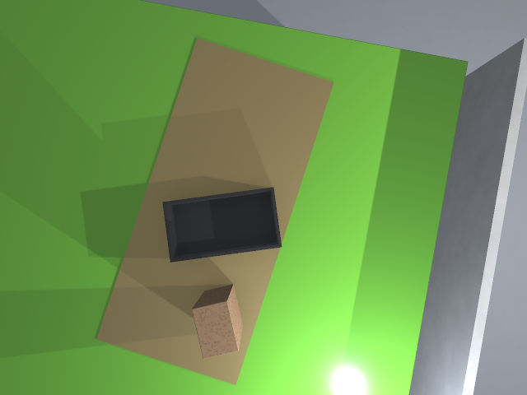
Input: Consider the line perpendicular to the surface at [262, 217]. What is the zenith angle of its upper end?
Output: 0 degrees
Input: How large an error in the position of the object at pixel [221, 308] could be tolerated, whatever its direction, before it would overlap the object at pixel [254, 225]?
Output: 7.1cm
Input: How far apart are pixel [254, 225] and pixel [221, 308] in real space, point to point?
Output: 22.5cm
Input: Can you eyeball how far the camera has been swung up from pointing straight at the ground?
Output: 2 degrees
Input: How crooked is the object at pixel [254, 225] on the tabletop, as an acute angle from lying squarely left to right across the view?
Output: 8 degrees
